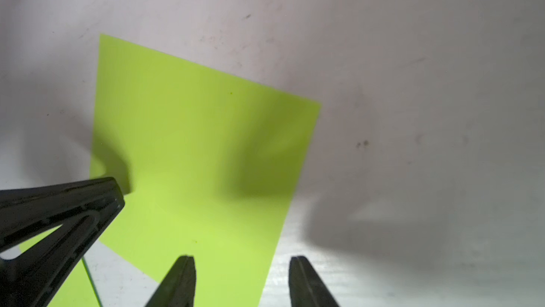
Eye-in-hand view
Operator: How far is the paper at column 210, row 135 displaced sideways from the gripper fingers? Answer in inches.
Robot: Around 0.6 inches left.
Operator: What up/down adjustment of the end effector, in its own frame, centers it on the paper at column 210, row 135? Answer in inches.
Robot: You'd move 1.2 inches up.
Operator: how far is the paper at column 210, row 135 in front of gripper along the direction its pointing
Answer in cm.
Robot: Estimated 3.9 centimeters.
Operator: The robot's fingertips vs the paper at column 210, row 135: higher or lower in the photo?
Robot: The robot's fingertips are lower in the photo.
